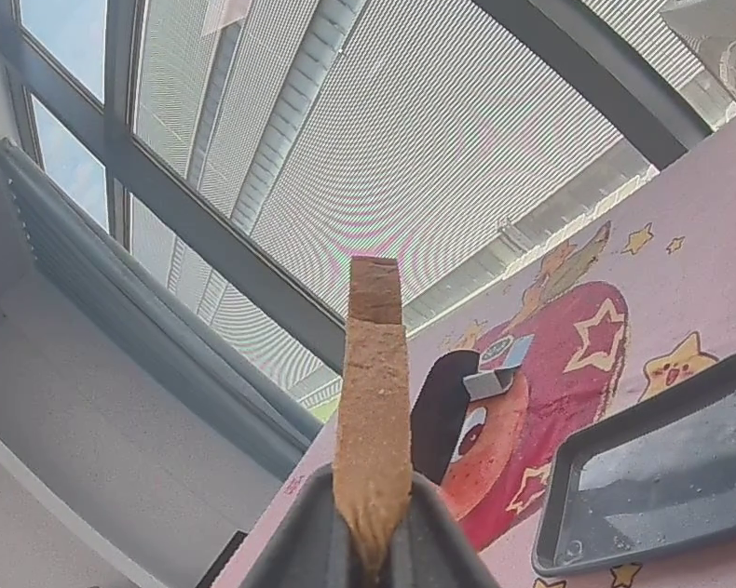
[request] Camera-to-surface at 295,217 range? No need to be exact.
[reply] The surface at 295,217 is at a depth of 161 cm.
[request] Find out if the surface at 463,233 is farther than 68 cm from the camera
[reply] yes
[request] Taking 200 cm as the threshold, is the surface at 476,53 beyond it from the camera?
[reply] no
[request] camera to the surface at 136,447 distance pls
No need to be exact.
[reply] From where the picture was taken, the surface at 136,447 is about 357 cm away.
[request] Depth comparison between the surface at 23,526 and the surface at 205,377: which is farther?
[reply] Comparing the surface at 205,377 and the surface at 23,526, the more distant object is the surface at 23,526.
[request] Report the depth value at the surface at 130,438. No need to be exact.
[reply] The picture puts the surface at 130,438 at a depth of 357 cm.
